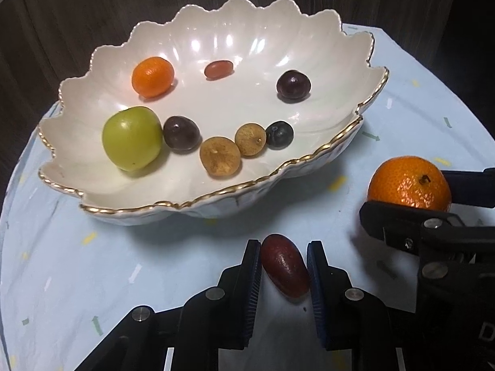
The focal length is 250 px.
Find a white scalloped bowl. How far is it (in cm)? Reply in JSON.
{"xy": [327, 32], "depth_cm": 20.4}
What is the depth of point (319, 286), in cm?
8.5
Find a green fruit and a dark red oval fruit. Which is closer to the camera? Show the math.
Green fruit: at (132, 138), depth ≈ 14.3 cm
Dark red oval fruit: at (285, 271), depth ≈ 10.7 cm
Compare the depths: 10.7 < 14.3
Answer: dark red oval fruit
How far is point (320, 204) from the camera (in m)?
0.161
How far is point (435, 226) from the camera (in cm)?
7.1
